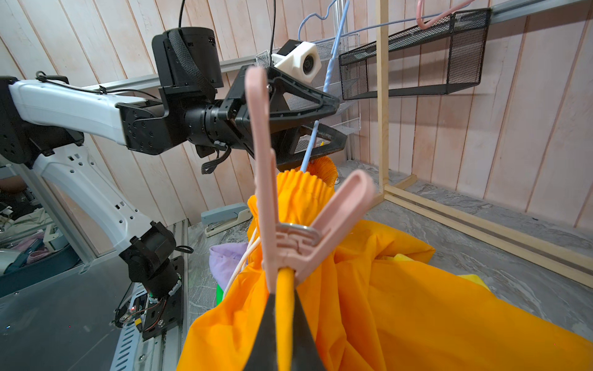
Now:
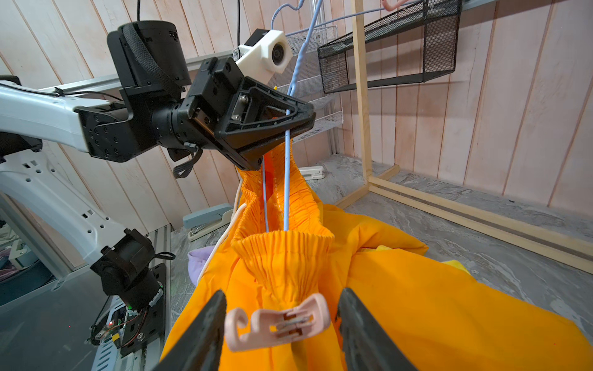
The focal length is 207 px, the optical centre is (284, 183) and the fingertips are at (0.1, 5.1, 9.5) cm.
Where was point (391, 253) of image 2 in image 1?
[409, 263]
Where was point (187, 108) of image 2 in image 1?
[226, 109]
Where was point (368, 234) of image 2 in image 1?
[385, 243]
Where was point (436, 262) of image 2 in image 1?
[453, 275]
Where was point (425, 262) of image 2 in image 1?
[443, 274]
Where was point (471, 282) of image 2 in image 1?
[490, 298]
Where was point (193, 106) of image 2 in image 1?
[231, 108]
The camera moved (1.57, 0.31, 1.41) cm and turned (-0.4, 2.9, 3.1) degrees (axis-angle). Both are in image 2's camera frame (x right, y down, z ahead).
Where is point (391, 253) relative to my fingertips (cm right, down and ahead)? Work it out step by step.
Match in image 1: (409, 263)
Lens distortion: small
Corrected for the turn = (409, 263) rotated by (0.4, -2.9, -3.1) degrees = (399, 253)
Disparity in x = 399 − 391 = 8 px, too small to triangulate
Depth ≈ 21.9 cm
Right of the camera ≈ 11.3 cm
Down from the camera ≈ 6.9 cm
Offset = (right, down, depth) − fingertips = (11.3, 6.9, 21.9) − (0.1, 5.1, 9.5) = (11.2, 1.8, 12.4) cm
Between the fingers? no
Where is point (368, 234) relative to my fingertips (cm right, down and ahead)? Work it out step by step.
Match in image 1: (385, 243)
Lens distortion: small
Corrected for the turn = (385, 243) rotated by (0.4, -2.9, -3.1) degrees = (375, 235)
Disparity in x = 375 − 368 = 7 px, too small to triangulate
Depth ≈ 24.9 cm
Right of the camera ≈ 10.1 cm
Down from the camera ≈ 5.8 cm
Offset = (right, down, depth) − fingertips = (10.1, 5.8, 24.9) − (0.1, 5.1, 9.5) = (10.0, 0.7, 15.4) cm
Between the fingers? no
